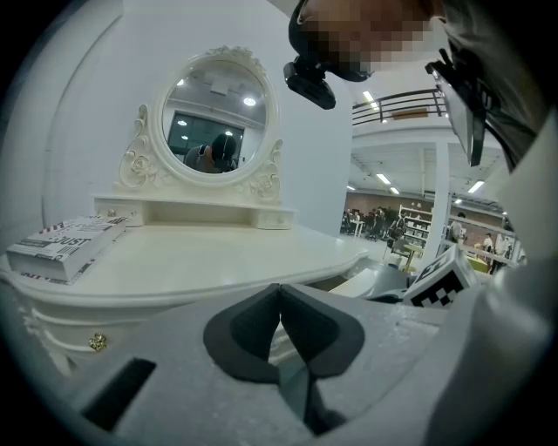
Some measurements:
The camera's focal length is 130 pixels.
proximity winner the spot at <204, 205> vs the spot at <244, 153> = The spot at <204, 205>.
nearer the camera, the spot at <344, 246> or the spot at <327, 119> = The spot at <344, 246>.
est. distance the spot at <384, 219> to the spot at <344, 246> = 585.9 cm.
